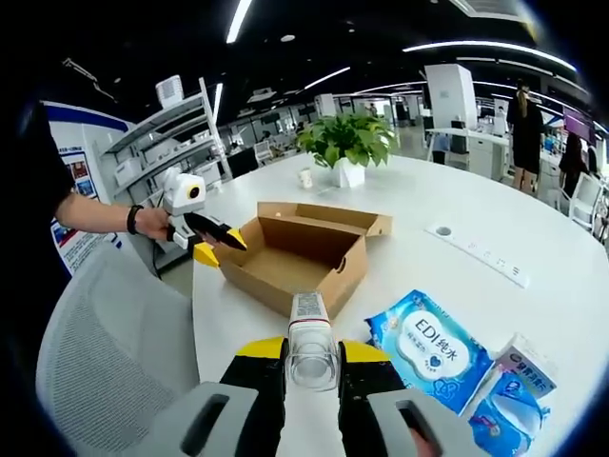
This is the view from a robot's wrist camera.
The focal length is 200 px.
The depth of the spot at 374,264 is 39 centimeters.
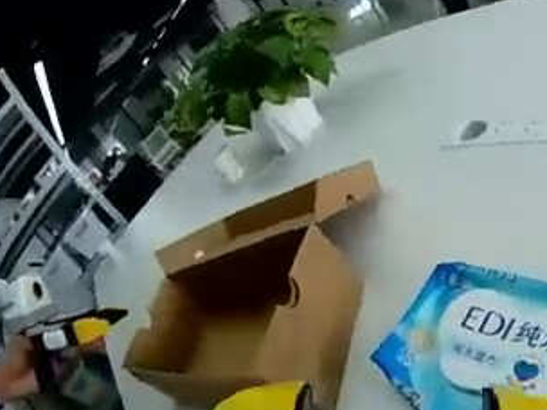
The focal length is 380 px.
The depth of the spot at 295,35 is 69 centimeters.
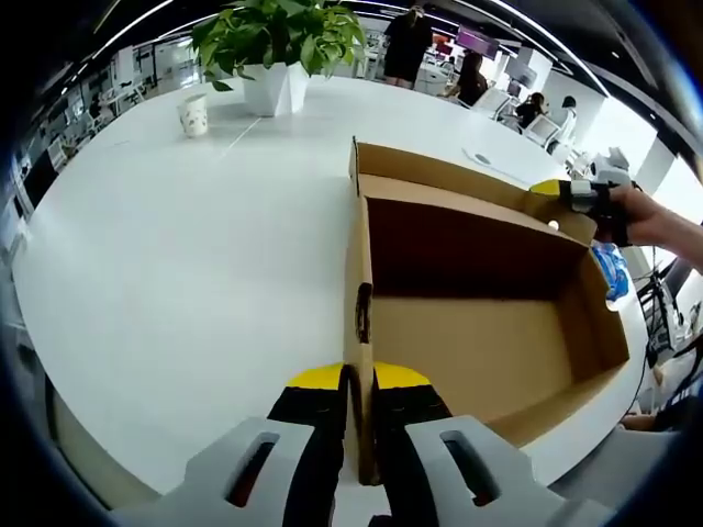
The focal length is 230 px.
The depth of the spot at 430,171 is 27 centimeters.
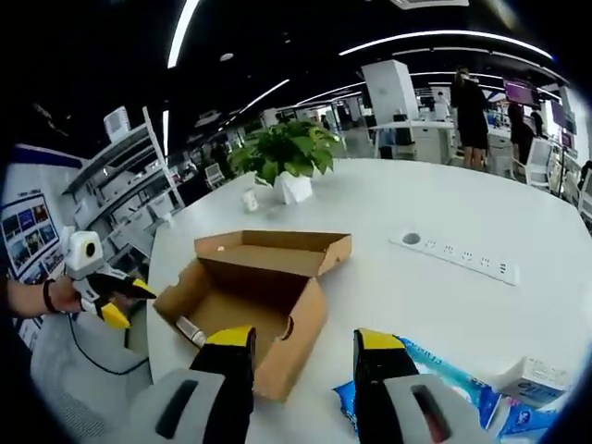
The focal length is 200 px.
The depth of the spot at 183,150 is 422 centimeters.
